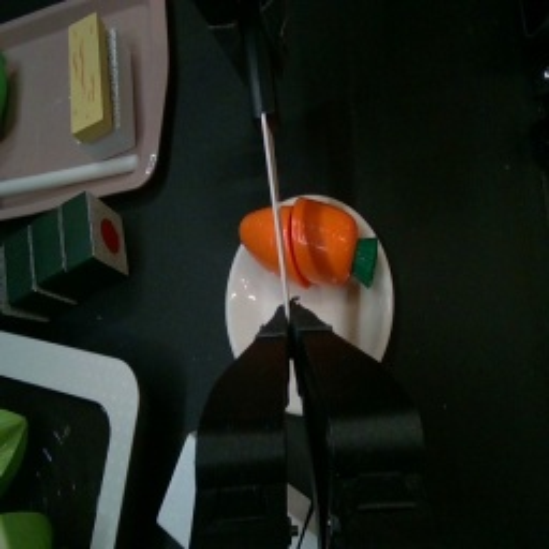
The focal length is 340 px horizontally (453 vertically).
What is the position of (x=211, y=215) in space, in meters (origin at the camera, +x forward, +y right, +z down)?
(0.229, -0.044, -0.031)

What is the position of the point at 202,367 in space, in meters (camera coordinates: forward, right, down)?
(0.211, -0.046, 0.043)

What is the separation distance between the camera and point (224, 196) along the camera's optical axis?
0.229m

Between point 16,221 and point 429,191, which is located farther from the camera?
point 16,221

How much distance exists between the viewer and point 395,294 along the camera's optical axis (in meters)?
0.191

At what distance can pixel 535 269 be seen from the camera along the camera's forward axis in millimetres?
176

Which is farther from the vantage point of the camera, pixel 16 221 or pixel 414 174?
pixel 16 221

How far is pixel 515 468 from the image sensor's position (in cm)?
16.3

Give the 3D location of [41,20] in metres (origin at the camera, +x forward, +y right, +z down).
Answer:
(0.304, -0.213, -0.176)

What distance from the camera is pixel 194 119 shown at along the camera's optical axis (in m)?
0.246

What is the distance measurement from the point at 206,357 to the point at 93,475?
84mm

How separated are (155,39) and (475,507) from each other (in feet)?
1.037

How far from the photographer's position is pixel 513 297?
0.176 meters

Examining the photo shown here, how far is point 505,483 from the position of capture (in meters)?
0.164

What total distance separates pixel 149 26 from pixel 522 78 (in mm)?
272

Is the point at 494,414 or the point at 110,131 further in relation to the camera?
the point at 110,131

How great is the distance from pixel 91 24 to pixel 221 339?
0.204 meters

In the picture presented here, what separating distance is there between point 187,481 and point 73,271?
126 mm

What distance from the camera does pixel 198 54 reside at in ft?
0.838

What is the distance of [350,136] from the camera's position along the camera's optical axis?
216mm

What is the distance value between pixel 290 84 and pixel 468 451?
200mm
